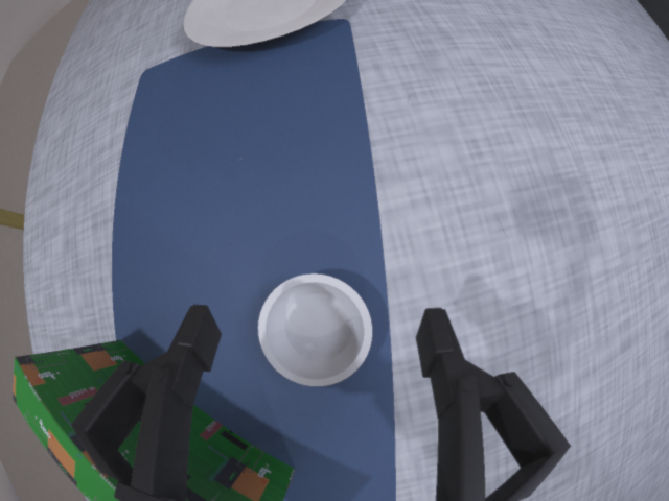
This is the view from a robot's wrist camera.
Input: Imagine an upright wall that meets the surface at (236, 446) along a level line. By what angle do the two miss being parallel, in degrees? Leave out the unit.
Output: 0
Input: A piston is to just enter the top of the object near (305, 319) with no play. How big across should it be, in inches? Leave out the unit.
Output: 2.1
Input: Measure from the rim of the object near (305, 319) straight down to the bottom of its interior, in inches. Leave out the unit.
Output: 0.7
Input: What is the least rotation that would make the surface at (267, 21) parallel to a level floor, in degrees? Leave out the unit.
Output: 0
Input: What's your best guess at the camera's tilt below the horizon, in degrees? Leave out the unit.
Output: 82
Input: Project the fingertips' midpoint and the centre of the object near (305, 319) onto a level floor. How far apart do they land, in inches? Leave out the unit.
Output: 0.5
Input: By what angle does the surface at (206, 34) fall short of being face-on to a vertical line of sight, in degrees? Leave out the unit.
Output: 27
